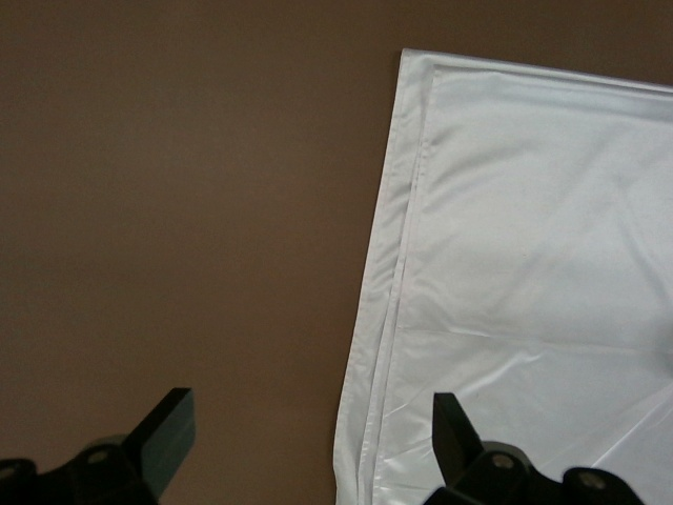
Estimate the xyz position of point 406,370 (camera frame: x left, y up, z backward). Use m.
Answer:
(-0.096, -0.164, -0.587)

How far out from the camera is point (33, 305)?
1.940 feet

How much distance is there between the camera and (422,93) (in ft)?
1.747

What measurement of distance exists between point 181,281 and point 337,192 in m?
0.255

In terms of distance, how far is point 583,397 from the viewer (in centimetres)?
58.6

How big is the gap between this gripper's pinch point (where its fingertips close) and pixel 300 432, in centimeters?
48.9

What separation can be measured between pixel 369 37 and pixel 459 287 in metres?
0.355

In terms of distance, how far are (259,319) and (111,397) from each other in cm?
25.9

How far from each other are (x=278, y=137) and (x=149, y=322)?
32.4 cm

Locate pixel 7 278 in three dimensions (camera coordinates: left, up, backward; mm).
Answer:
(482, -31, -587)

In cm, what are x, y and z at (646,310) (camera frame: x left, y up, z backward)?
(-42.9, -7.5, -56.6)

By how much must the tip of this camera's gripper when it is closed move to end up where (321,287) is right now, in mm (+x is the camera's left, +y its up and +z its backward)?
(16, 19, -412)

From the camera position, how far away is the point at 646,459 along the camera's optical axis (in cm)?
59.6

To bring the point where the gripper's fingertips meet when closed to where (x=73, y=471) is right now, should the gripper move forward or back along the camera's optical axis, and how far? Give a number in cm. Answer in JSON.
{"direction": "back", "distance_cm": 6.4}

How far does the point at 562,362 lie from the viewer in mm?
580

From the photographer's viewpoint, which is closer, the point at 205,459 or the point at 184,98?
the point at 184,98

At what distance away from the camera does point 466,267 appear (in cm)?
56.5

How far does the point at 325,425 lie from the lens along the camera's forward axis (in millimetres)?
605

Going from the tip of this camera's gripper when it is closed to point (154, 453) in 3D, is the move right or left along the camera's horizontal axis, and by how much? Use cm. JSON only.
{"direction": "left", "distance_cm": 4.5}

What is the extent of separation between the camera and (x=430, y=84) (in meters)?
0.530

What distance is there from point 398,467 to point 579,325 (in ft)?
1.099

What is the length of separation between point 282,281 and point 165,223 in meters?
0.183

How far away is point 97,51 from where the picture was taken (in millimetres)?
540

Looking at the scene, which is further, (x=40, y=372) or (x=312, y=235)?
(x=40, y=372)
